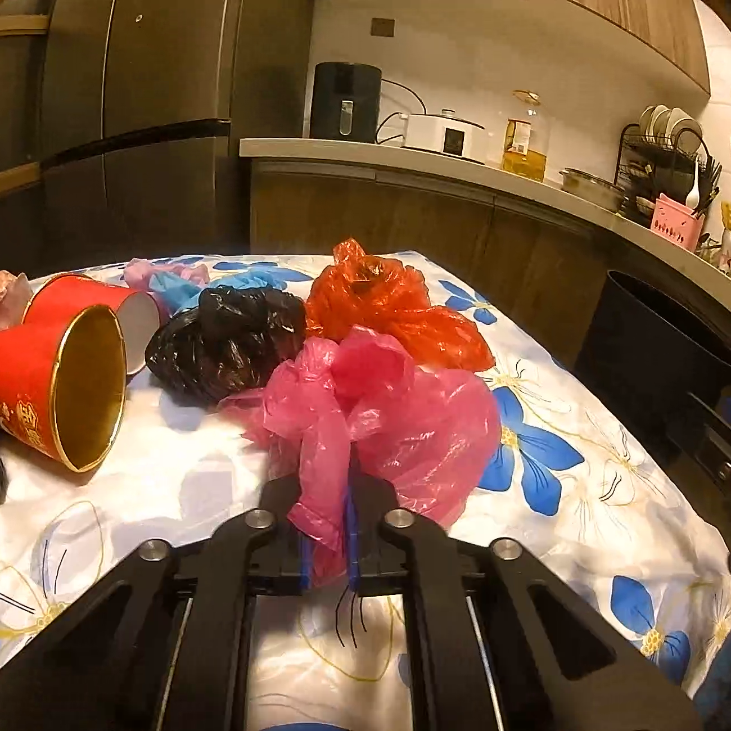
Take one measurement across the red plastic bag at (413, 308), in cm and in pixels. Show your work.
Actual size ≈ 11.1 cm
Endpoints: (314, 282), (476, 325)
Apparent size = √((476 − 314)² + (325 − 282)²) = 168 px
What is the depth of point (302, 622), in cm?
10.2
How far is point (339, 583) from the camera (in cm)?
11.6
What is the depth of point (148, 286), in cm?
22.6
